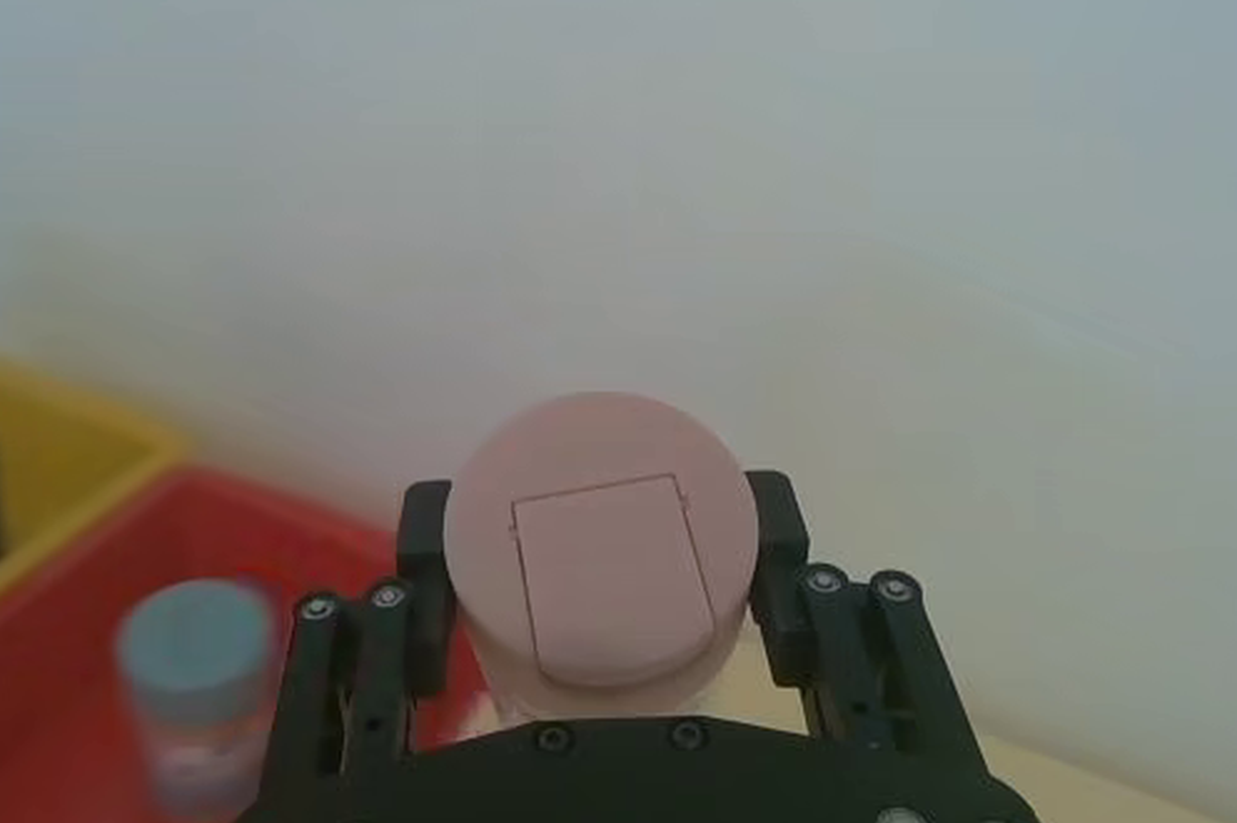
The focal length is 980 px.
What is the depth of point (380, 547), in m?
0.397
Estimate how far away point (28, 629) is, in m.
0.356
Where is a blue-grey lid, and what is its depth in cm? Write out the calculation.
Pixel: (198, 642)
Edge pixels: (195, 582), (195, 724)
Apparent size = 724 - 582 = 142 px
Physical size ~ 4.8 cm
Distance = focal length * physical size / apparent size = 980 * 4.8 / 142 = 33.1 cm
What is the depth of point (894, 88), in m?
0.288
